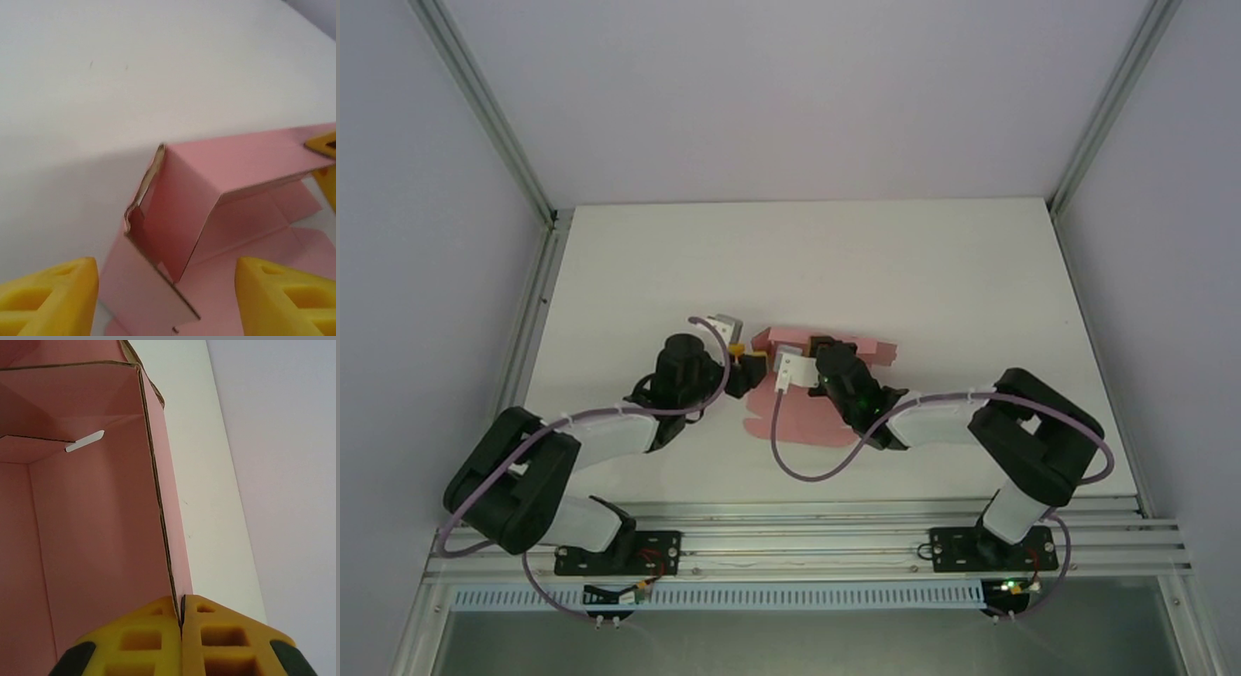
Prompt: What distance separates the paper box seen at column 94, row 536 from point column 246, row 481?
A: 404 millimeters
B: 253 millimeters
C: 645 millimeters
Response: A

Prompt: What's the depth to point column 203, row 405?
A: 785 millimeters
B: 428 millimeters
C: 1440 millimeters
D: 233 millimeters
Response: B

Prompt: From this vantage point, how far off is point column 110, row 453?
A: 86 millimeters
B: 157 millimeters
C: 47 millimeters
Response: B

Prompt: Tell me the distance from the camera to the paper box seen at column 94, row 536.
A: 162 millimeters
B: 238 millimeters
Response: A

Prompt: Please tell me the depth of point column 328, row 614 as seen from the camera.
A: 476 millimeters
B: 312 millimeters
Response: A

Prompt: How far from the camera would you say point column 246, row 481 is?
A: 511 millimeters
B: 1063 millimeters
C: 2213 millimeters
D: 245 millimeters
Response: A

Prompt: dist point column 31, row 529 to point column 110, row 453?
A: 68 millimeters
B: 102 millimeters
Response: A

